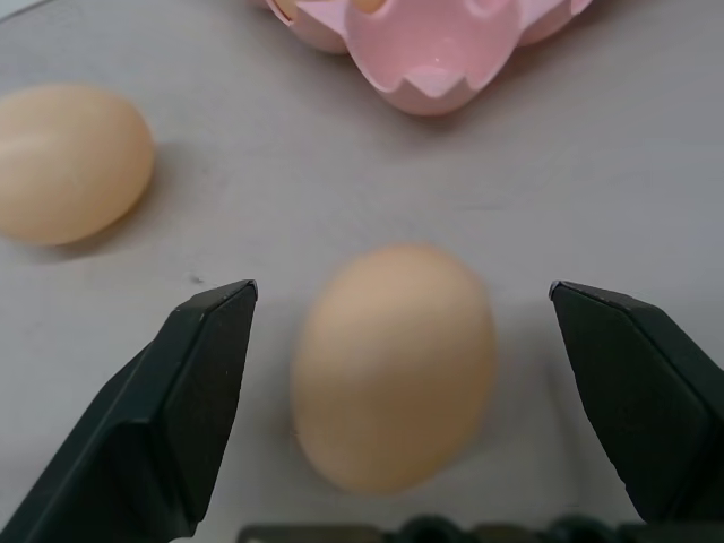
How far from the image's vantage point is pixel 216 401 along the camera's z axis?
0.076 metres

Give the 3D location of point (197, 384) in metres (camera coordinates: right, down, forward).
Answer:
(-0.025, 0.017, 0.068)

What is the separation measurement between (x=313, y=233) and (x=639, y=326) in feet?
0.273

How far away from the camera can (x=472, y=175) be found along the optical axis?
0.442ft

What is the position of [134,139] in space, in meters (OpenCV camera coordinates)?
(-0.062, -0.037, 0.121)

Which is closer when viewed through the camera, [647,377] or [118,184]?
[647,377]

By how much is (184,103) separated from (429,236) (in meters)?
0.101

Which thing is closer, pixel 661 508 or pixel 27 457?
pixel 661 508

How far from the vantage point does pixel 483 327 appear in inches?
3.48

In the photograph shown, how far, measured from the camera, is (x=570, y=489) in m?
0.090

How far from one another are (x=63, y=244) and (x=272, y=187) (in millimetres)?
63

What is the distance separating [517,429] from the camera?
9.5 cm

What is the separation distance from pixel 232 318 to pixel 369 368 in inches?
1.14

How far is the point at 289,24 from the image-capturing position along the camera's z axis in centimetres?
14.6

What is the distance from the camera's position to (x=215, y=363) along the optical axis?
7.6cm

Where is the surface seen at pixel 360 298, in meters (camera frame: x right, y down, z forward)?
(0.000, 0.005, 0.082)

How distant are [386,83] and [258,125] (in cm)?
4.5

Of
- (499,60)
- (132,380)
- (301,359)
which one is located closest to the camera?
(132,380)

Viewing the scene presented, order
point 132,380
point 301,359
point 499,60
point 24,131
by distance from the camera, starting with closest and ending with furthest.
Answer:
point 132,380, point 301,359, point 24,131, point 499,60

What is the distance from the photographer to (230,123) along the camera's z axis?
15.0cm

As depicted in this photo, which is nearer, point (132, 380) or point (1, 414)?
point (132, 380)

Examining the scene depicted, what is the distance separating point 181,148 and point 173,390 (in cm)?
10.8

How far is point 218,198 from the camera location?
0.135 m
